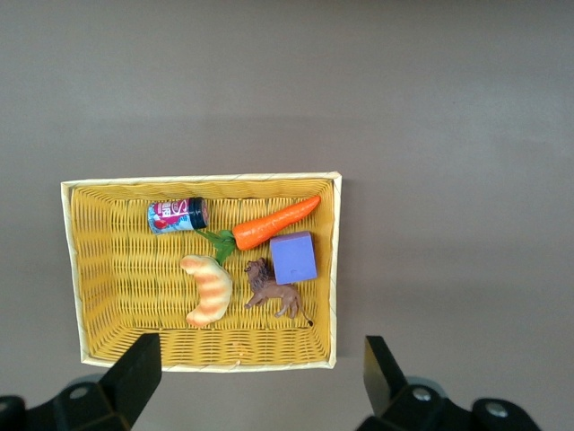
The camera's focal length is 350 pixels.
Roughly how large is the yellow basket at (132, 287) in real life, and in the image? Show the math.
Physical size ≈ 37.0 cm
Opposite edges: (73, 277), (335, 270)
Apparent size = sqrt((335 - 73)^2 + (277 - 270)^2) = 262 px
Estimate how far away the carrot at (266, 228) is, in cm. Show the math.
Physical size ≈ 11.7 cm
Opposite edges: (235, 240), (311, 211)
Apparent size = sqrt((311 - 235)^2 + (240 - 211)^2) = 81 px
Depth = focal length * physical size / apparent size = 350 * 11.7 / 81 = 50.6 cm
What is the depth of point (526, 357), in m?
0.56
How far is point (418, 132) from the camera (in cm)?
52.5
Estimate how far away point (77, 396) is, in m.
0.10
